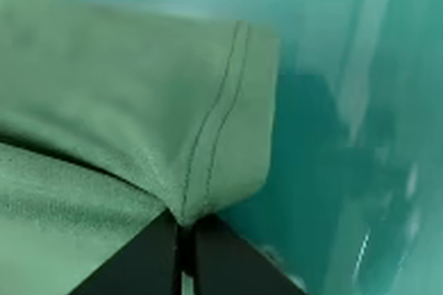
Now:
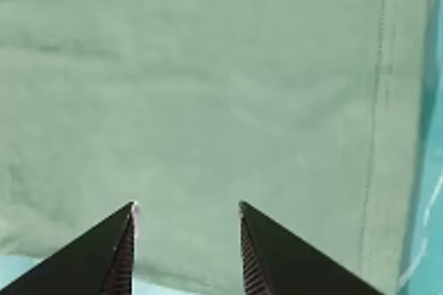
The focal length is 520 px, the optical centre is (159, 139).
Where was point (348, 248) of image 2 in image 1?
out of view
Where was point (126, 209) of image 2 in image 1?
on the gripper
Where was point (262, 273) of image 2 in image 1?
on the gripper
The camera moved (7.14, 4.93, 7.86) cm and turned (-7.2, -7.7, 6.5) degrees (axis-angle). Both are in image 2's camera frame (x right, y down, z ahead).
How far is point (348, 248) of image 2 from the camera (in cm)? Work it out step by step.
In image 1: out of view, so can't triangulate
Depth by eye ≈ 30.2 cm
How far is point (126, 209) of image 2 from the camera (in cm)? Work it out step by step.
In image 1: it moves with the camera, so can't triangulate
Depth by eye ≈ 16.1 cm
